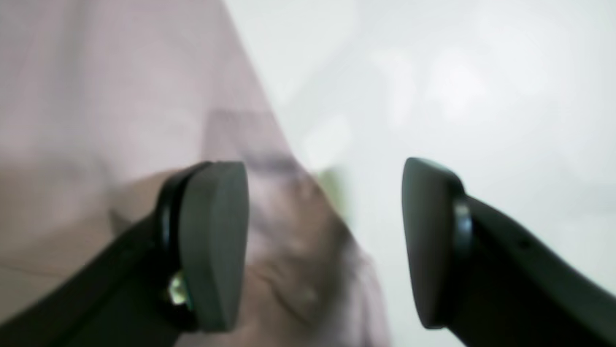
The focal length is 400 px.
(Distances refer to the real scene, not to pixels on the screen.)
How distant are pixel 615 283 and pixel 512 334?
14.7 cm

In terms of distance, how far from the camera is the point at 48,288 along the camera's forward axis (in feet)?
0.48

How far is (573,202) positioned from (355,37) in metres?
0.11

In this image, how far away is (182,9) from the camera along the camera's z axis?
14.0 cm

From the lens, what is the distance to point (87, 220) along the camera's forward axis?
144 millimetres

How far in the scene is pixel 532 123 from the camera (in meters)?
0.16

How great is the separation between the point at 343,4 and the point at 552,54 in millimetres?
83

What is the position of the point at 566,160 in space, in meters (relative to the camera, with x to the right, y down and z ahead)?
(0.106, -0.005, 0.160)

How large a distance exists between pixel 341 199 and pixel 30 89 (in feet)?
0.37

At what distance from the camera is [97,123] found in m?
0.14

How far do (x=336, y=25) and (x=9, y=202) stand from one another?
0.13m

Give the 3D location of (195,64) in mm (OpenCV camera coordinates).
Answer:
(-39, -37, 142)

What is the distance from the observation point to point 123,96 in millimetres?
141

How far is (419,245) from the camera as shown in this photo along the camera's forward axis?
0.318 ft

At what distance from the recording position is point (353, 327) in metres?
0.16

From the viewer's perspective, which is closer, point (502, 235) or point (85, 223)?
point (502, 235)

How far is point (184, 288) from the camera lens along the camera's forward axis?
85 millimetres

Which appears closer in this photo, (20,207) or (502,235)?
(502,235)

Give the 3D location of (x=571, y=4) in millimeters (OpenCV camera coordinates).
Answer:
(100, -64, 153)

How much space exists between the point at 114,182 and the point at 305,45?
0.272 feet
